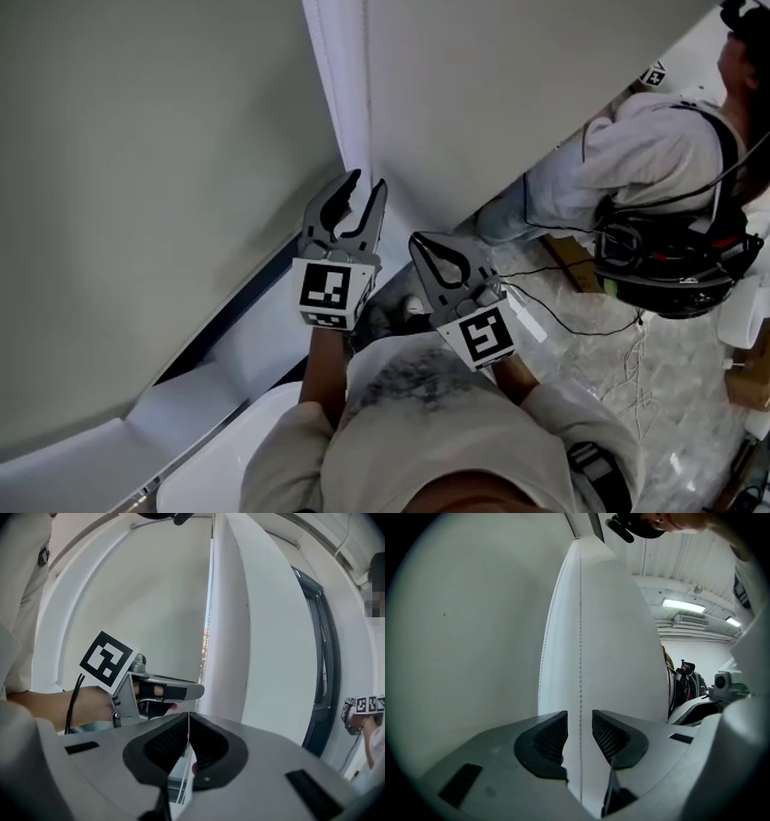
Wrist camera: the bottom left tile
1. Please estimate how far the point at <136, 610> lies from the point at <192, 694>. [centimeters] Round it.
~34 cm
2. Please estimate how far the point at <113, 595> lies from the point at <143, 685>. [centimeters] Round it.
~44 cm
3. Please estimate how far the point at <124, 603> lies from the point at <214, 724>. [centimeters] Round it.
~45 cm
4. Can you tell how far the point at <113, 595> is from the camera (centimeters)? Round it.
~30 cm
5. Tell me whether the point at <136, 610> is closer to the camera than the point at <214, 724>. Yes or no?
no
6. What's the distance from my viewpoint to the point at <124, 609> (centimeters)? Round it.
~30 cm
